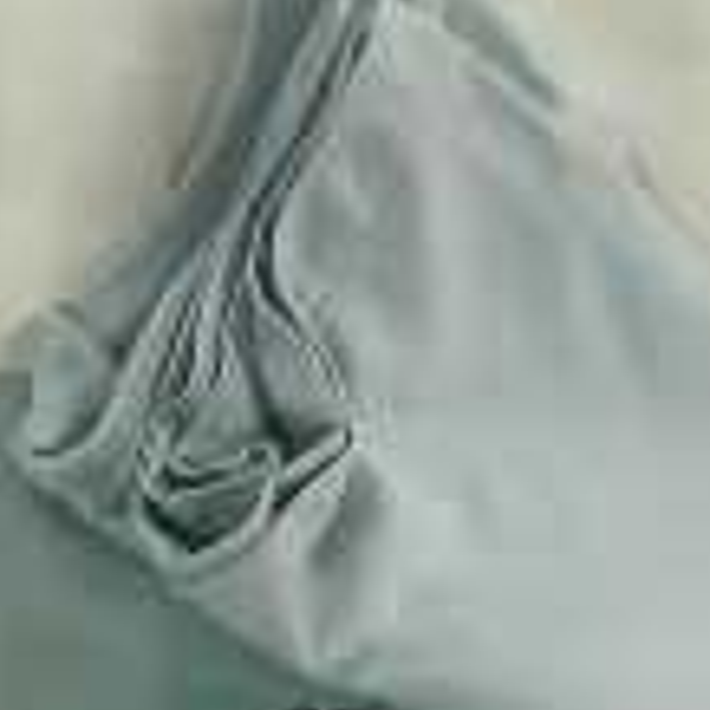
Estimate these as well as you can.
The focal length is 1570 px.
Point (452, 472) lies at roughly 42 cm from the camera.
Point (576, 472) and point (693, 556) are 5 cm apart.
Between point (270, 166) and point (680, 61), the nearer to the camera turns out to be point (270, 166).
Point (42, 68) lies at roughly 37 cm from the camera.
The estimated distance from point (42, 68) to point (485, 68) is 14 cm.
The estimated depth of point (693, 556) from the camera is 47 cm.
